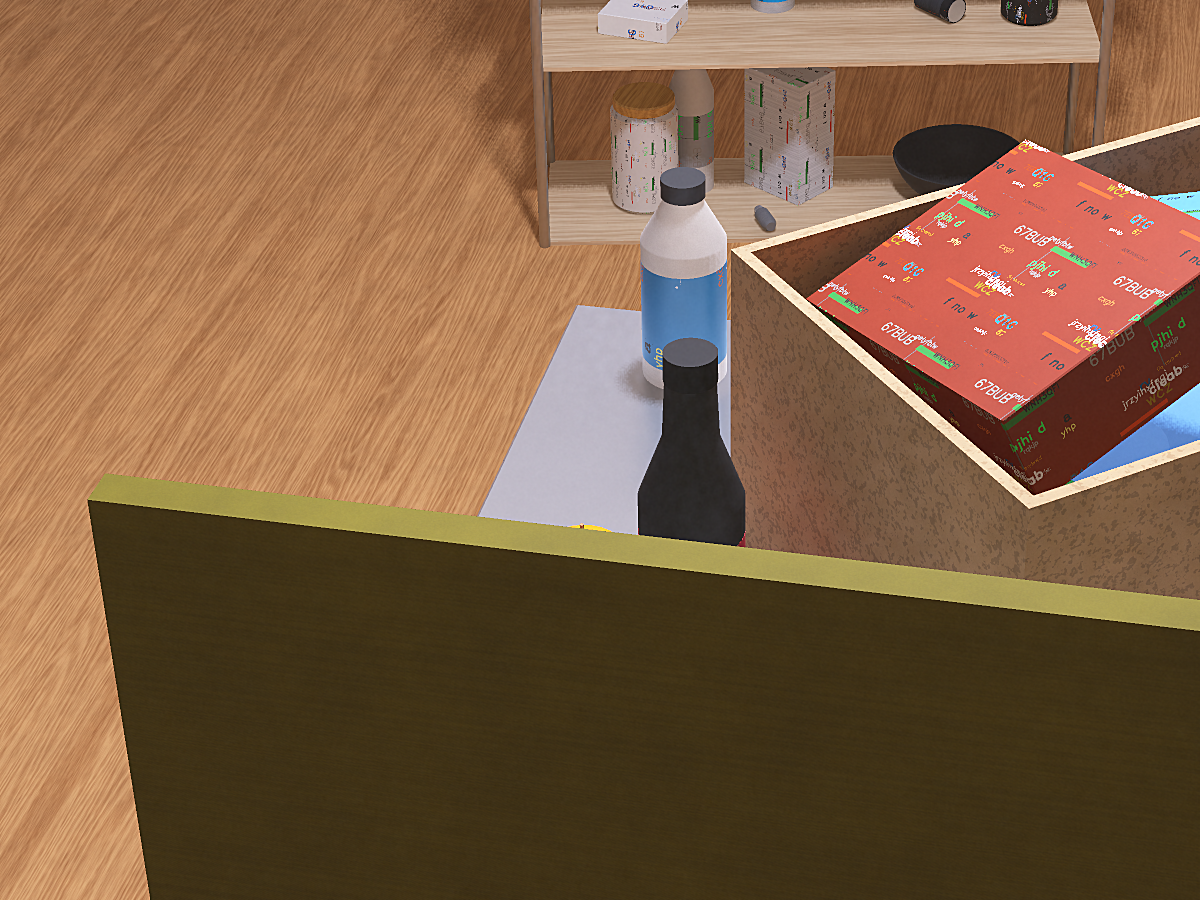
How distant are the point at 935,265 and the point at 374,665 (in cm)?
52.5

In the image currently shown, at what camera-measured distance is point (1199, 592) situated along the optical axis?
145.4 centimetres

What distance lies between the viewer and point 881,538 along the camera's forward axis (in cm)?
151.3

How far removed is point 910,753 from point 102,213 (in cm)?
264.0

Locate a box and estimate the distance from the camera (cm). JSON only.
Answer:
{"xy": [1034, 312], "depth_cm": 147.8}

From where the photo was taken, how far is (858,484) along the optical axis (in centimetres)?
152.0

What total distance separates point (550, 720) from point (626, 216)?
243.1 cm

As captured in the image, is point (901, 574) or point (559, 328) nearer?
point (901, 574)

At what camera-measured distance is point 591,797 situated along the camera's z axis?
1174mm

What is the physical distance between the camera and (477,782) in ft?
3.886

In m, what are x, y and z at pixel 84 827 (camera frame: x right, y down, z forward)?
(-0.488, 0.357, 2.594)

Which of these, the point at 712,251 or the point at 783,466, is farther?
the point at 712,251

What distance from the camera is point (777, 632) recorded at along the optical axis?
3.614 ft

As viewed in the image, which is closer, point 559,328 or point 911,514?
point 911,514

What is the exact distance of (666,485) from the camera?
149.6 centimetres

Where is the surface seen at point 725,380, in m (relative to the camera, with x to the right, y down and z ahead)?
(0.086, -0.048, 1.878)

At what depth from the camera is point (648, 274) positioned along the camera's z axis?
1830 mm

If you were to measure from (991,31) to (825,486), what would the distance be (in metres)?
1.969
